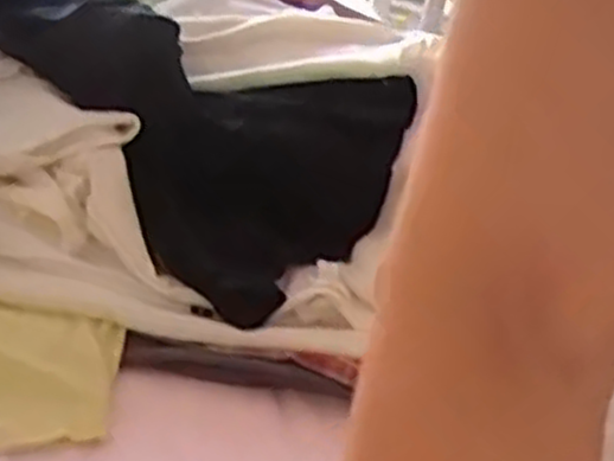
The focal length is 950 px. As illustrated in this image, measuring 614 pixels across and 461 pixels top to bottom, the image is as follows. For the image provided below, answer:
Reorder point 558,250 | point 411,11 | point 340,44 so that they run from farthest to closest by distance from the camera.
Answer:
point 411,11, point 340,44, point 558,250

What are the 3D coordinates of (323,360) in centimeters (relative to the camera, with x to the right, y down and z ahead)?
(0.9, 7.8, 57.4)

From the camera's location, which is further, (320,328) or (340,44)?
(340,44)

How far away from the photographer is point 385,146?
648 millimetres

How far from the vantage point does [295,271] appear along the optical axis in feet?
2.03

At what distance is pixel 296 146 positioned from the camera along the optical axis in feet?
2.14

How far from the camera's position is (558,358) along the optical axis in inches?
10.20

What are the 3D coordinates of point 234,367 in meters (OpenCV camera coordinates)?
(-0.044, 0.083, 0.573)

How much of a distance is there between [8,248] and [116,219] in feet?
0.23

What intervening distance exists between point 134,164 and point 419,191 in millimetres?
398

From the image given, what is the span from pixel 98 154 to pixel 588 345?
0.43 m

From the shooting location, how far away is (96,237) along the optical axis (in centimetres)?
61.5

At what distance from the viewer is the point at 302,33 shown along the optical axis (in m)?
0.76

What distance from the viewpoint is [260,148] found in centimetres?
64.9

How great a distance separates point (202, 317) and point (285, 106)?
174 mm

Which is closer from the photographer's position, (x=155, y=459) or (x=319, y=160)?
(x=155, y=459)

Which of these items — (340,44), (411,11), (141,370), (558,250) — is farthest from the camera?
(411,11)

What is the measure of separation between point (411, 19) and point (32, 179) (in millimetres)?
2115

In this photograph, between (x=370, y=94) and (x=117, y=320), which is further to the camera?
(x=370, y=94)

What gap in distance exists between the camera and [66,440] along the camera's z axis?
0.51 m

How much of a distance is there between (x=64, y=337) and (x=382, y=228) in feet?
0.75

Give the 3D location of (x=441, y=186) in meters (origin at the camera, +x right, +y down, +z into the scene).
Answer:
(0.036, -0.012, 0.260)

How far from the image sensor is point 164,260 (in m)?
0.62
